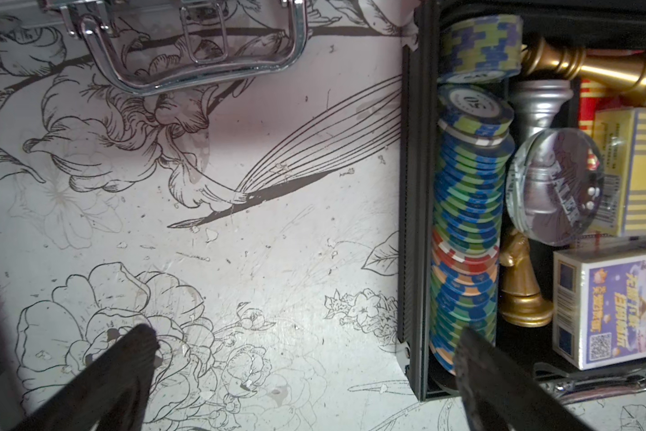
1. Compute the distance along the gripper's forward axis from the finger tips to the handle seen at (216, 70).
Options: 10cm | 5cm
10cm
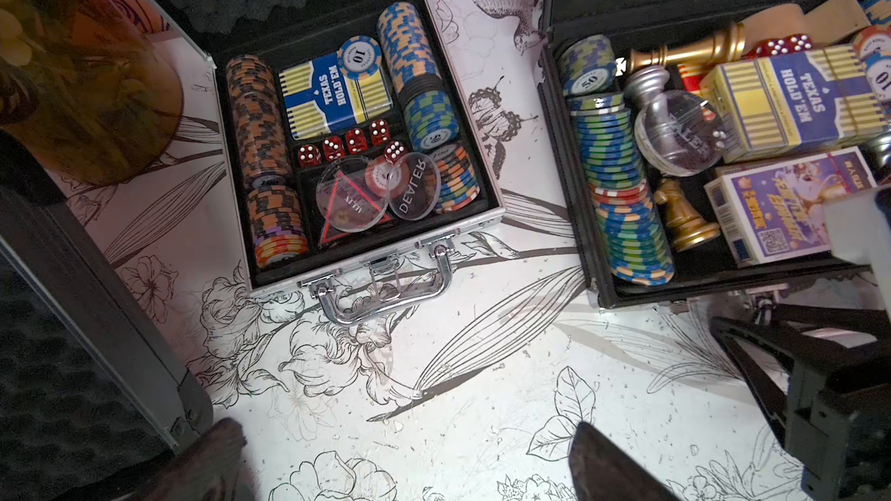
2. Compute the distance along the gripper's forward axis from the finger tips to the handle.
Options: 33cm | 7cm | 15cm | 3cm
15cm
